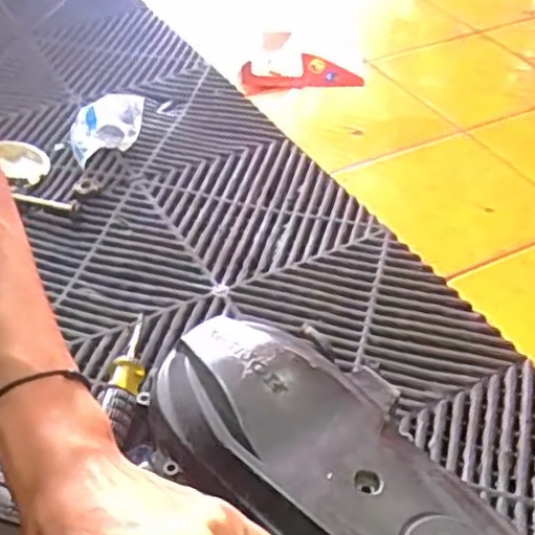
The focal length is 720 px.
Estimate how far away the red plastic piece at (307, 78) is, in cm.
96.2
